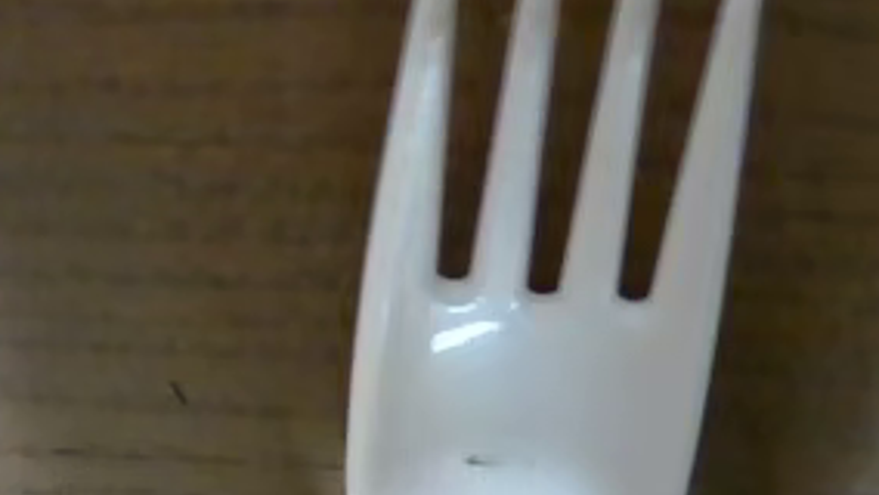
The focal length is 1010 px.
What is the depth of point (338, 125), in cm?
6.8
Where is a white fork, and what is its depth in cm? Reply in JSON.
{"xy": [524, 394], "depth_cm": 7.1}
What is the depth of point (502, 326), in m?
0.07
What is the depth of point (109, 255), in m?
0.07
